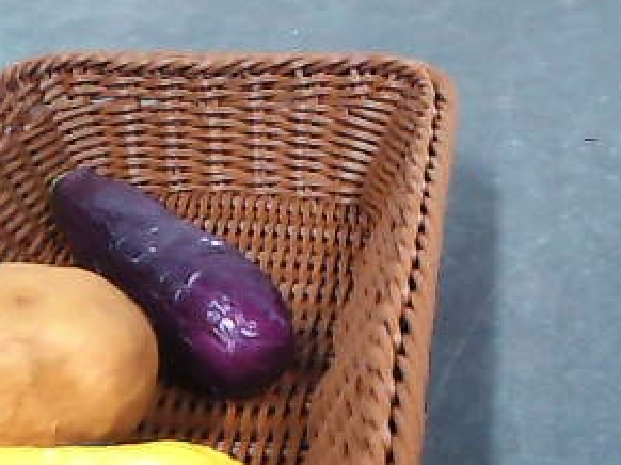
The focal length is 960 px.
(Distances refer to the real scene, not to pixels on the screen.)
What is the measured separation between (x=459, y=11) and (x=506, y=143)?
19.3cm

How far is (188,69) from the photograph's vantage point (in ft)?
1.369

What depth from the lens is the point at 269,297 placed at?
0.295m

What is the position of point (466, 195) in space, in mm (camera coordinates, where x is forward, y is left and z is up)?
(443, -71, 17)

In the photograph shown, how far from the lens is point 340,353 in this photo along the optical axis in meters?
0.312

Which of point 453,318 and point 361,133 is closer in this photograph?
point 453,318

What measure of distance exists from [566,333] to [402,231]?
0.097 m

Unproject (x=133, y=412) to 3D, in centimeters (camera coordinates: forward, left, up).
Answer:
(26.0, 4.9, -4.9)

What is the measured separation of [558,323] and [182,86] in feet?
0.611

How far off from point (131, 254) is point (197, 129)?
0.121 meters

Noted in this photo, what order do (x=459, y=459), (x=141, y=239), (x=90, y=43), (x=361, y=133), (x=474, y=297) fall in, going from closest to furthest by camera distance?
(x=459, y=459), (x=141, y=239), (x=474, y=297), (x=361, y=133), (x=90, y=43)

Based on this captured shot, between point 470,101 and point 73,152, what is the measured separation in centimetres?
21.8

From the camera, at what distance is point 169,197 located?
0.429 metres

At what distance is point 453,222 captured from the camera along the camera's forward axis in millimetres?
421

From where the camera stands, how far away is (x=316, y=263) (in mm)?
380

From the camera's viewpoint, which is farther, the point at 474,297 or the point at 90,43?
the point at 90,43

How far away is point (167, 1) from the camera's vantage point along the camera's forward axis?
696 mm

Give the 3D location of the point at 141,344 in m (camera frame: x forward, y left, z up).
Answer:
(0.262, 0.046, -0.031)

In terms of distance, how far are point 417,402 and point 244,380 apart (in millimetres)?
73

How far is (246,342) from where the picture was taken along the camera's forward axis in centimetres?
28.5

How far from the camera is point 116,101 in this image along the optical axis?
1.396 feet

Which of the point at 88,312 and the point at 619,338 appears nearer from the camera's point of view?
the point at 88,312

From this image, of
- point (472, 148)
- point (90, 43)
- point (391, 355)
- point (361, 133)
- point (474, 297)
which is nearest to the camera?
point (391, 355)
